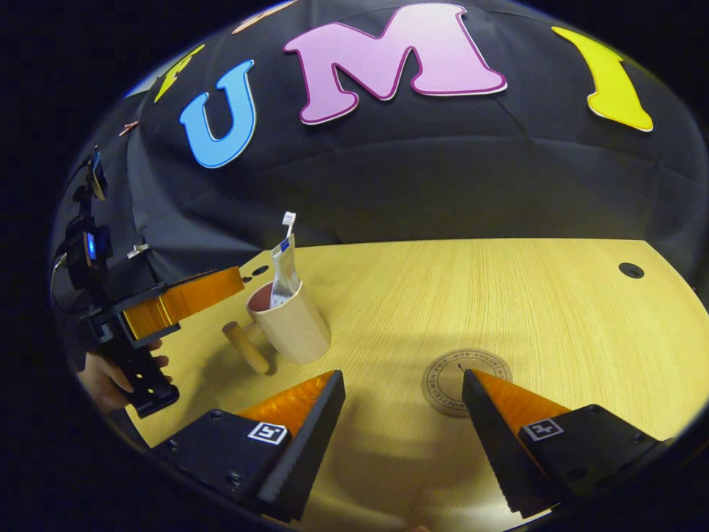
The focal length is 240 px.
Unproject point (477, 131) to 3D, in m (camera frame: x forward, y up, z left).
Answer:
(0.290, 0.252, -0.185)

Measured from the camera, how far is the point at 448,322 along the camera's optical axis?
0.888ft

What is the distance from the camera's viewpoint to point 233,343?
0.232m

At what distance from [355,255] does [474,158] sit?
34.9 centimetres

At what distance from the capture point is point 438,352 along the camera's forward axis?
23.4cm

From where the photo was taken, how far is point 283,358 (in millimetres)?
302

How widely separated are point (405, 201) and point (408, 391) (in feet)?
1.266

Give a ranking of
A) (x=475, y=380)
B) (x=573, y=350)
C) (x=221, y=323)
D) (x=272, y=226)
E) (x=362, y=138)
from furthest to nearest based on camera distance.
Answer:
1. (x=272, y=226)
2. (x=221, y=323)
3. (x=362, y=138)
4. (x=573, y=350)
5. (x=475, y=380)

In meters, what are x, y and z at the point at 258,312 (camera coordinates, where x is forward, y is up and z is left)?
(0.235, -0.054, 0.103)

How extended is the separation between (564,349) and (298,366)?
1.047 feet

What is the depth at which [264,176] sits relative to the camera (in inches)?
20.20

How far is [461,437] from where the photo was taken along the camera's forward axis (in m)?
0.134

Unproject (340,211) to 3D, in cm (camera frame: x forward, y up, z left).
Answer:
(53.7, 14.1, 3.4)

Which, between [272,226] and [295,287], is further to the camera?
[272,226]

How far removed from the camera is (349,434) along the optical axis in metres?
0.172

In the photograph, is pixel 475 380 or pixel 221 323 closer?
pixel 475 380

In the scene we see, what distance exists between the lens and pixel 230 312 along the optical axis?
474 mm

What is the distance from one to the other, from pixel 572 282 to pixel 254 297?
17.49 inches

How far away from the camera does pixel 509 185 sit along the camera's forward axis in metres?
0.335

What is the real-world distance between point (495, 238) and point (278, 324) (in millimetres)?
442

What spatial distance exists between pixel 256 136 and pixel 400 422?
609 mm

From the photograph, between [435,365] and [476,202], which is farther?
[476,202]

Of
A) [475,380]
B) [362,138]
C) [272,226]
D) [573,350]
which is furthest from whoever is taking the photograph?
[272,226]
